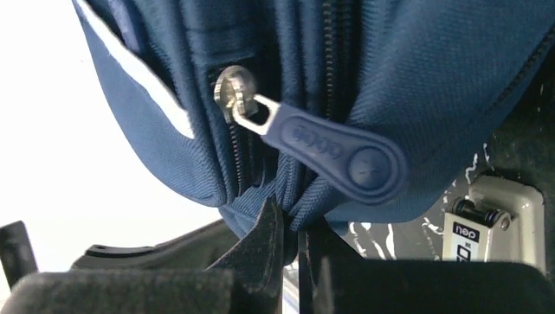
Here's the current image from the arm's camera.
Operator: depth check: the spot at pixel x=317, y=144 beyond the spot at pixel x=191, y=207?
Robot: no
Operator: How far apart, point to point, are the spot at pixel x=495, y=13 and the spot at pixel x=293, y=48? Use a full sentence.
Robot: The spot at pixel x=495, y=13 and the spot at pixel x=293, y=48 are 45 mm apart.
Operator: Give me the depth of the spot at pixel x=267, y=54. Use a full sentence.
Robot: The depth at the spot at pixel x=267, y=54 is 106 mm.
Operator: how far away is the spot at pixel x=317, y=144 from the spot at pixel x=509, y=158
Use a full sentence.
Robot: As the crow flies, the spot at pixel x=509, y=158 to the spot at pixel x=317, y=144 is 121 mm.
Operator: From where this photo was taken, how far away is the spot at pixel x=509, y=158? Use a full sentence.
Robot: The spot at pixel x=509, y=158 lies at roughly 163 mm from the camera.
